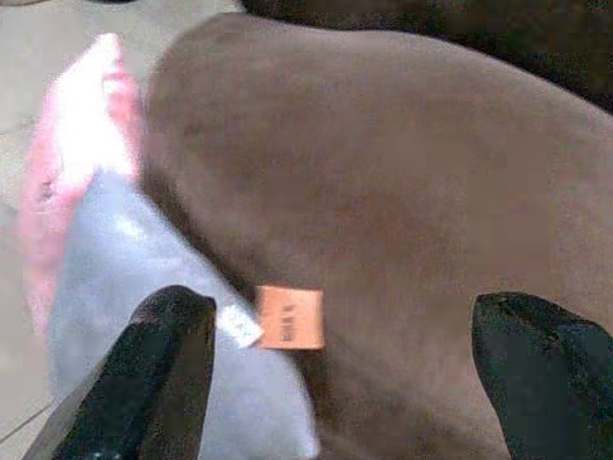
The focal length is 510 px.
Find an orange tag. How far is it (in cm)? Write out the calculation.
Location: (289, 316)
Opposite edges: (259, 317), (322, 317)
Size in the image = 322 - 259 = 63 px
Real size ~ 4.3 cm
Depth = focal length * real size / size in the image = 510 * 4.3 / 63 = 34.8 cm
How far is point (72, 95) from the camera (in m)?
0.510
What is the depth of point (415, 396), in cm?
32.3
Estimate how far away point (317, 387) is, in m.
0.356
